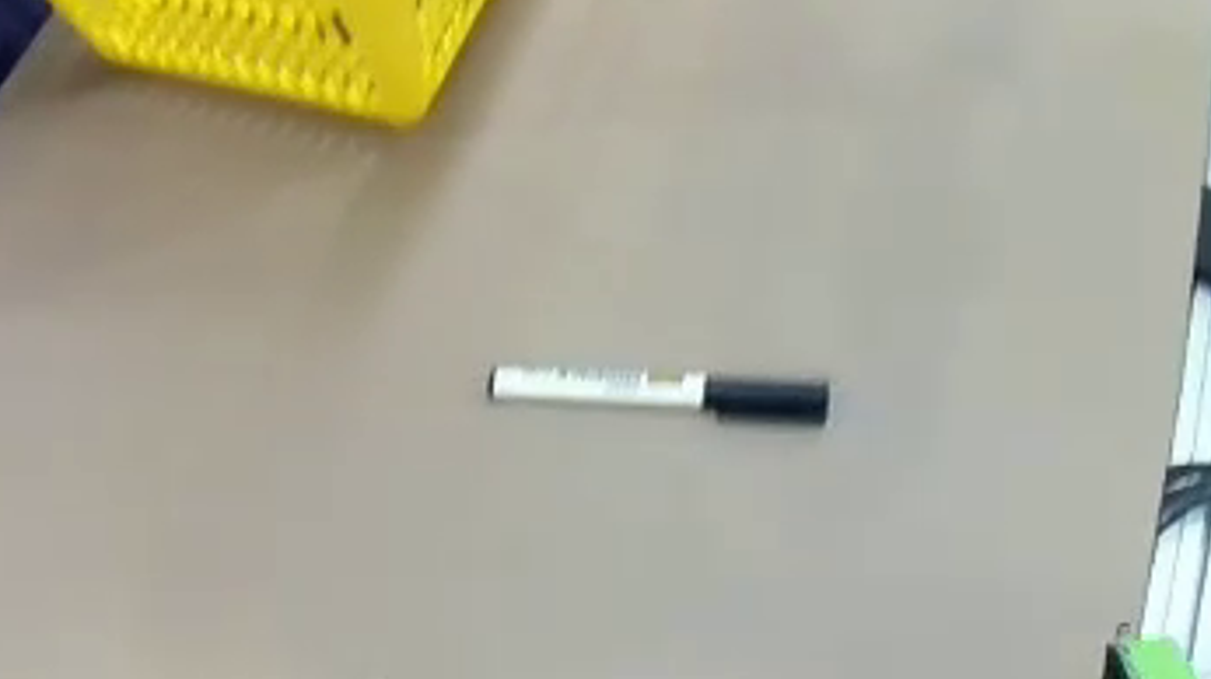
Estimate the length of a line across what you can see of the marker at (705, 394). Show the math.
Physical size ≈ 13.6 cm
Edges: (491, 382), (826, 402)
Size in the image = sqrt((826 - 491)^2 + (402 - 382)^2) = 336 px
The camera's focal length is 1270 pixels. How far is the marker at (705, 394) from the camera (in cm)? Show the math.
Distance = focal length * physical size / size in the image = 1270 * 13.6 / 336 = 51.4 cm
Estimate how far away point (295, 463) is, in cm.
50.2
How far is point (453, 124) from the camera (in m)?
0.581
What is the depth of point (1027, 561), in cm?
47.2
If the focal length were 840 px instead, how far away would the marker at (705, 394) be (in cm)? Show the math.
Distance = focal length * physical size / size in the image = 840 * 13.6 / 336 = 34.0 cm
